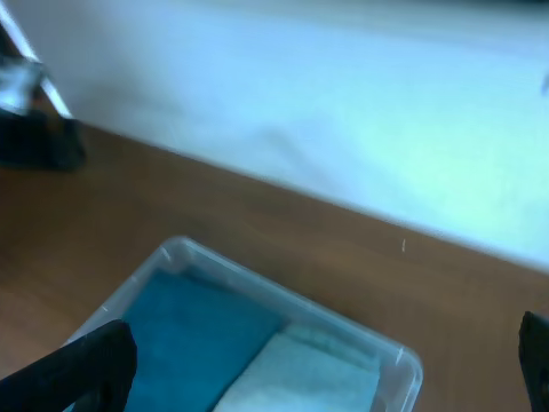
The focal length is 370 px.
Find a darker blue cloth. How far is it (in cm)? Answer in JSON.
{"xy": [204, 330], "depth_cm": 46.9}
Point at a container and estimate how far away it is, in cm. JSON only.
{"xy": [181, 253], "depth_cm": 54.7}
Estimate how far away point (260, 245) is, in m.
0.713
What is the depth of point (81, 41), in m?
0.783
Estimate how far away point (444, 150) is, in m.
0.587
